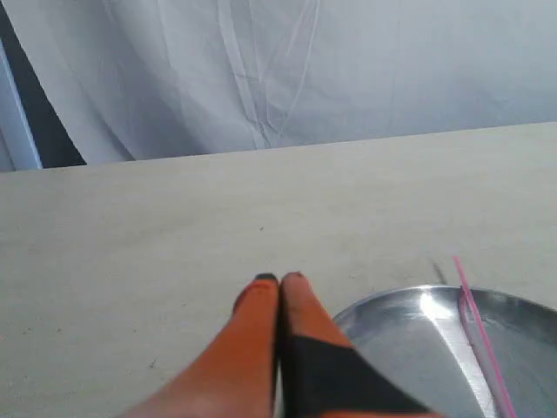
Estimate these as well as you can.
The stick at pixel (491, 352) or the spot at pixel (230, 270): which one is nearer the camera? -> stick at pixel (491, 352)
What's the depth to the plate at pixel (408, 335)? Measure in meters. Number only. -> 0.344
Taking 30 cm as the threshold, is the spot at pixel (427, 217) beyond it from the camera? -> yes
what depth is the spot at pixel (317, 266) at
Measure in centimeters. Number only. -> 41.6
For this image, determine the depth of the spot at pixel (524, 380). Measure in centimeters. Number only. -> 30.6
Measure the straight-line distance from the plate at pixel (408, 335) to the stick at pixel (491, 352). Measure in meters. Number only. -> 0.060
